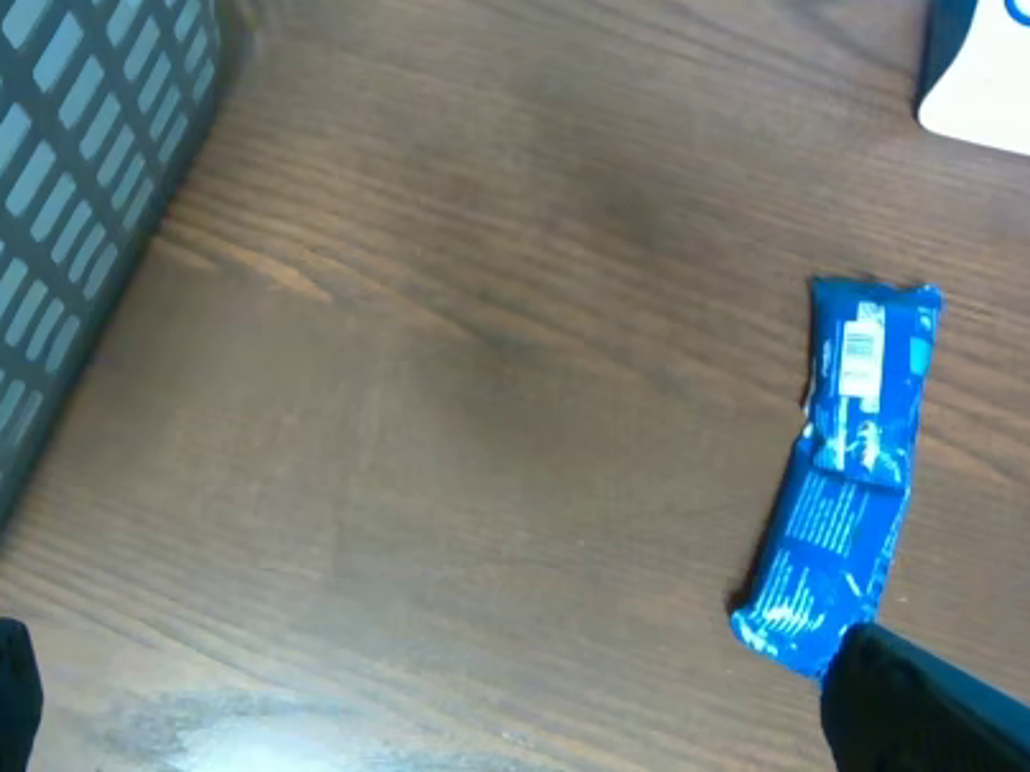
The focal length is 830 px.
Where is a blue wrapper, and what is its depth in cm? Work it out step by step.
Position in the image: (847, 485)
Edge pixels: (793, 669), (887, 285)
Size in pixels = sqrt((887 - 793)^2 + (669 - 285)^2) = 395 px
Actual size ≈ 19.0 cm
Distance from the camera = focal length * actual size / size in pixels = 830 * 19.0 / 395 = 39.9 cm
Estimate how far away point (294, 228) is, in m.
0.432
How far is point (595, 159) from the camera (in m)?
0.444
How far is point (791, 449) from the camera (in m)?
0.403
